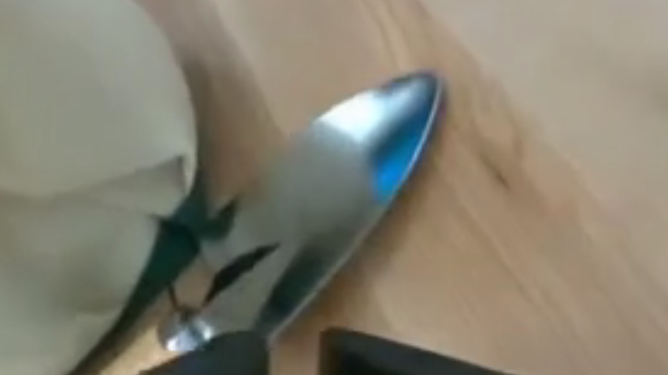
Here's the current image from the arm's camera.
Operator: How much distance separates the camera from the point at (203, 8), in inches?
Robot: ~9.3 inches
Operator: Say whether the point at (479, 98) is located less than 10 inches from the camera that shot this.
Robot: Yes
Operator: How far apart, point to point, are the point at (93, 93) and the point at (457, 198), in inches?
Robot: ~3.1 inches
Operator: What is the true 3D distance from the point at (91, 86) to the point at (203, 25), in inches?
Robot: ~2.9 inches
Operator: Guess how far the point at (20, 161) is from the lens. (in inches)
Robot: ~6.1 inches
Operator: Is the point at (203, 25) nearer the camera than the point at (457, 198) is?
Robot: No
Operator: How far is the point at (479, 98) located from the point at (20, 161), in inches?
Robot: ~3.7 inches
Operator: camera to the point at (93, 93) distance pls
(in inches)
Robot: ~6.5 inches
